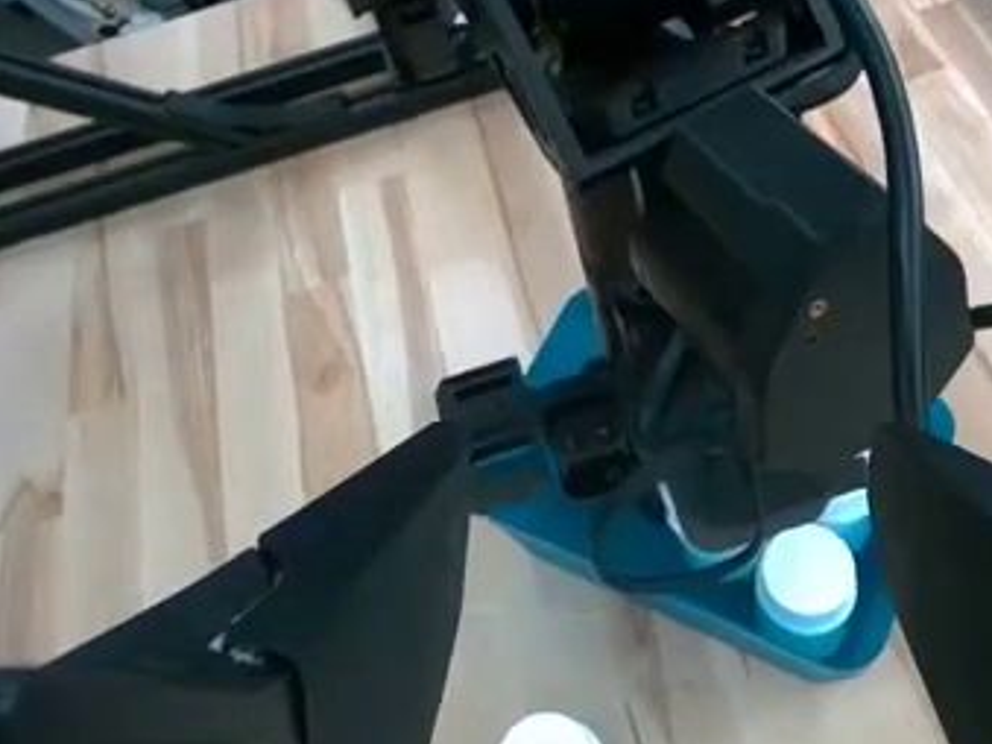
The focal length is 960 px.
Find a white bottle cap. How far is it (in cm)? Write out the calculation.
Position in the image: (803, 578)
Opposite edges: (759, 579), (855, 579)
Size in pixels = 855 - 759 = 96 px
True size ~ 3.7 cm
Depth = focal length * true size / size in pixels = 960 * 3.7 / 96 = 37.0 cm
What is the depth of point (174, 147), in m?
0.649
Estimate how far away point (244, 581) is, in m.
0.068
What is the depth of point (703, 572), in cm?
38.3
